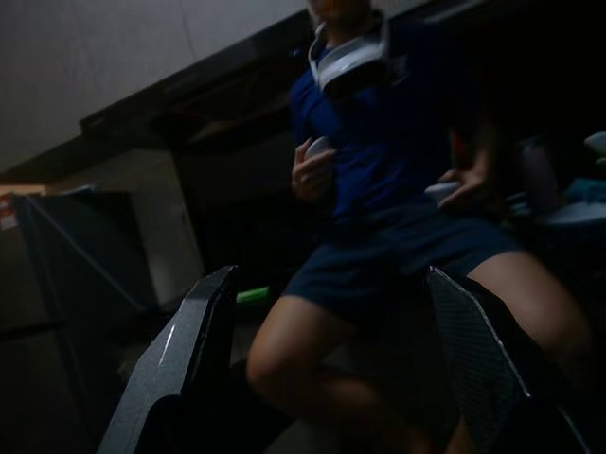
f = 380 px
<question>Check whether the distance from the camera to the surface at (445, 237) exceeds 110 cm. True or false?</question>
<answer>False.</answer>
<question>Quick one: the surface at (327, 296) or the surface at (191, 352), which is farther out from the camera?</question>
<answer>The surface at (327, 296) is the more distant one.</answer>
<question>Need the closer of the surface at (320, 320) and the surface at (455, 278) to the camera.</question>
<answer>The surface at (455, 278), by the look of it.</answer>
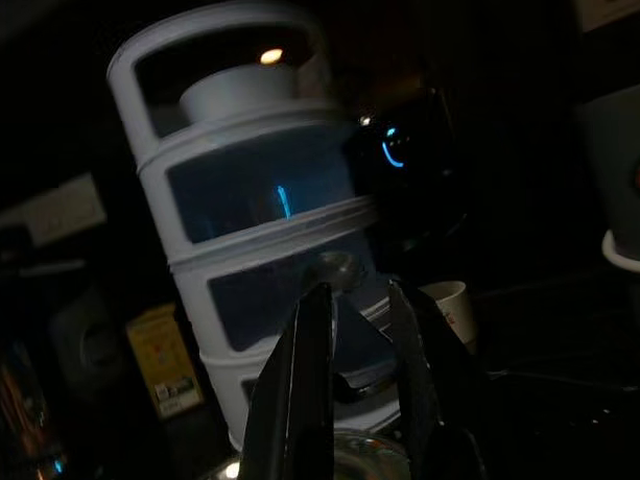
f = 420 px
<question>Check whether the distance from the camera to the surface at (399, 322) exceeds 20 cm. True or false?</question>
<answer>False.</answer>
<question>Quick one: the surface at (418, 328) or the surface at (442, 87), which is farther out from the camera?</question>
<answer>The surface at (442, 87) is the more distant one.</answer>
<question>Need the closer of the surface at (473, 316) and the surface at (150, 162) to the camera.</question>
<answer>The surface at (150, 162), by the look of it.</answer>
